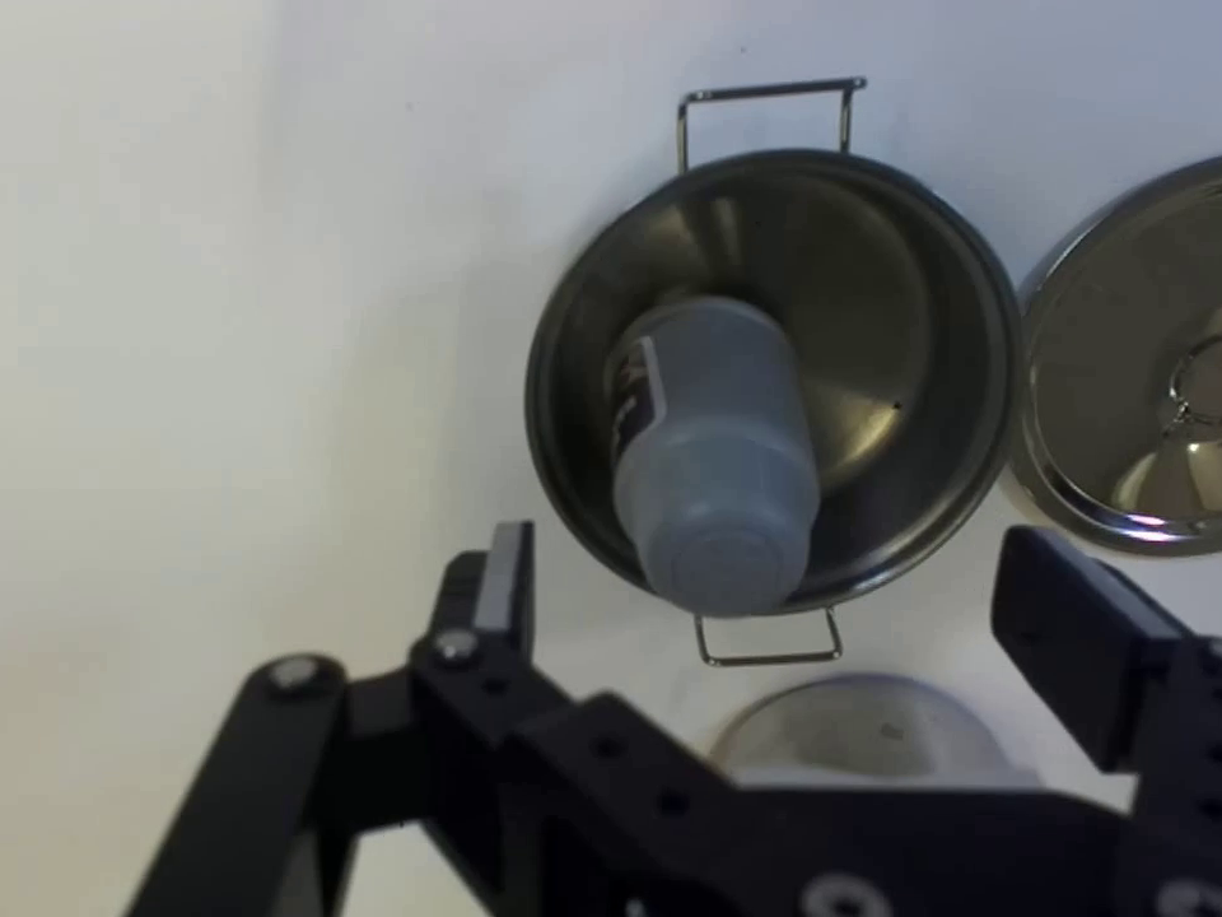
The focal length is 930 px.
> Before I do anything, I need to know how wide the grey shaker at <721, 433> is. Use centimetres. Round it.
4cm
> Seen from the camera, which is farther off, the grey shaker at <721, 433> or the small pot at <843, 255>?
It's the small pot.
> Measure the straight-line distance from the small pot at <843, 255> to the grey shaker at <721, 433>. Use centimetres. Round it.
The distance is about 6cm.
